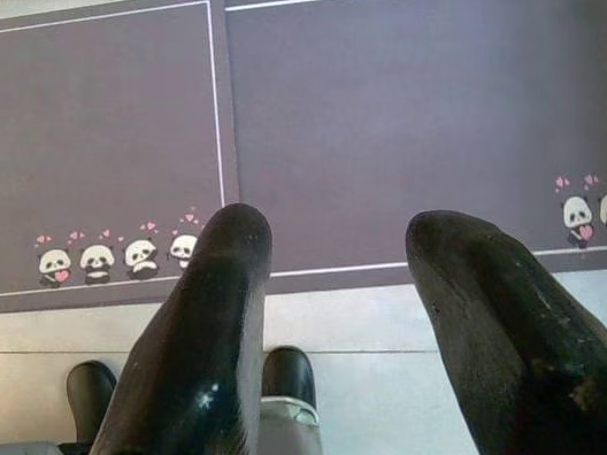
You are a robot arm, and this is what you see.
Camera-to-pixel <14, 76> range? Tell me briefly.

Along the camera's viewing axis, pixel <14, 76> is 70.1cm out.

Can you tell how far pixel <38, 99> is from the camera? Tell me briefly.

Pixel <38, 99> is at a depth of 69.2cm.

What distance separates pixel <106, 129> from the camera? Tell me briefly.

The camera is separated from pixel <106, 129> by 67.6cm.

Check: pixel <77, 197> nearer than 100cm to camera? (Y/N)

Y

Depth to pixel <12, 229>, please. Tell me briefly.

The distance from the camera to pixel <12, 229> is 67.1cm.

